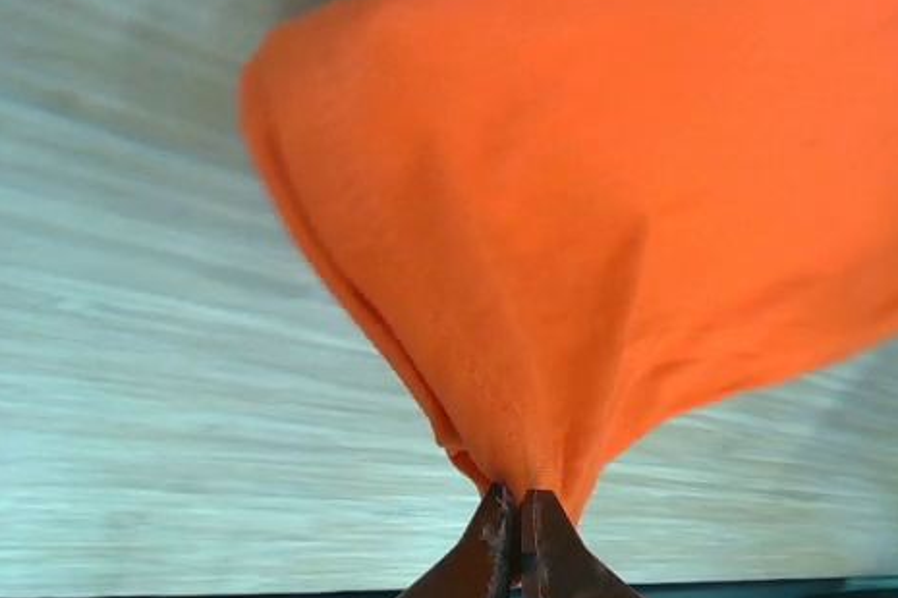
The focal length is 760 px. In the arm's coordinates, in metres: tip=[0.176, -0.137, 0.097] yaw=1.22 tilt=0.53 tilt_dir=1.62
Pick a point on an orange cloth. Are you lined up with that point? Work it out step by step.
Orange cloth: at (692, 209)
Spot straight below the gripper: (373, 296)
Gap right in the image ≈ 0.107 m
Gap up in the image ≈ 0.005 m
Image right, in the arm's axes = (cos(yaw), sin(yaw)) = (cos(1.22), sin(1.22)) = (0.344, 0.939)
Image up, in the arm's axes = (-sin(yaw), cos(yaw)) = (-0.939, 0.344)
Move = gap right * image right + gap up * image up = 0.107 * (0.344, 0.939) + 0.005 * (-0.939, 0.344) = (0.032, 0.102) m
Goal = tip + move = (0.176, -0.137) + (0.032, 0.102) = (0.208, -0.035) m
Length of the move = sqrt(0.032^2 + 0.102^2) = 0.107 m
Lined up (within 0.02 m)? 0.107 >= 0.02, so no
